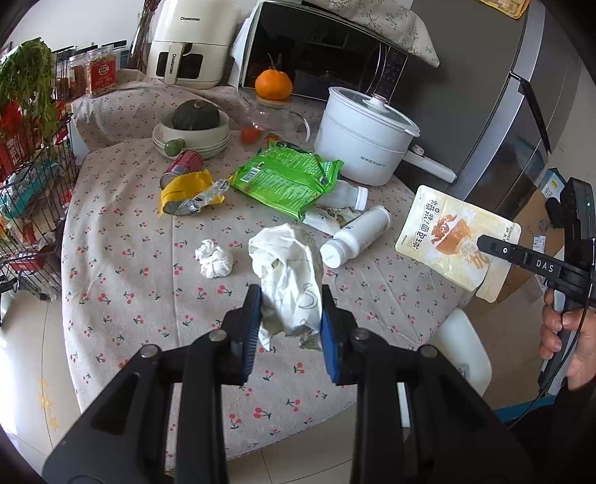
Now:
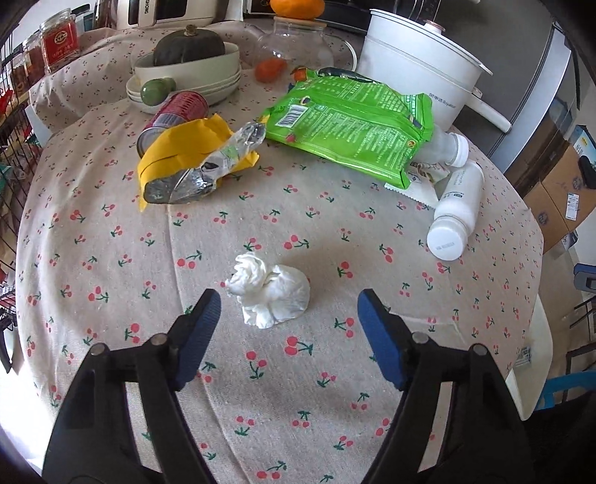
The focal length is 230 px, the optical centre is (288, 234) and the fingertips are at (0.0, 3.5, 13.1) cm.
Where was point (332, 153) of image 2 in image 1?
[265, 199]
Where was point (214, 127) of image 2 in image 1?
[203, 178]
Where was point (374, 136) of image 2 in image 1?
[292, 190]
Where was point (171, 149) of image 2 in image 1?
[180, 187]
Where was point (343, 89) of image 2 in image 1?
[286, 158]
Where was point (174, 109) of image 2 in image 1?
[183, 163]
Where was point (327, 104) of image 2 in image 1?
[272, 168]
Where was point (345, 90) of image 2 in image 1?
[287, 159]
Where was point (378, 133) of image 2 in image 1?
[294, 188]
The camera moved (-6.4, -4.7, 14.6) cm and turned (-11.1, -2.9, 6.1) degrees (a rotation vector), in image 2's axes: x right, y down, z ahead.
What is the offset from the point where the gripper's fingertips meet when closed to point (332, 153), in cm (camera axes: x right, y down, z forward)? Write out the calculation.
In image 1: (265, 199)
Lens distortion: small
Without the rotation = (265, 199) rotated by (11.1, 2.9, -6.1) degrees = (270, 154)
Parallax in x = 270 - 332 = -62 px
Pixels from centre = 270 - 288 = -18 px
Depth = (focal length · move right - pixels from centre · move ahead) / parallax = (230 · (-6.4) - (-18) · 14.6) / (-62) = (-1472 - (-262.8)) / (-62) = -1209.2 / (-62) = 19.5 cm
Right of the camera ≈ 3.9 cm
Down from the camera ≈ -7.3 cm
Offset = (right, down, depth) - fingertips = (3.9, -7.3, 19.5) - (0.0, 3.5, 13.1) = (3.9, -10.8, 6.4) cm
Between the fingers? no
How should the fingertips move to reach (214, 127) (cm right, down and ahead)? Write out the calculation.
In image 1: (203, 178)
Lens distortion: too large to triangulate
Depth ≈ 17.6 cm
Right of the camera ≈ -6.4 cm
Down from the camera ≈ -9.2 cm
Offset = (right, down, depth) - fingertips = (-6.4, -9.2, 17.6) - (0.0, 3.5, 13.1) = (-6.4, -12.7, 4.5) cm
Between the fingers? no
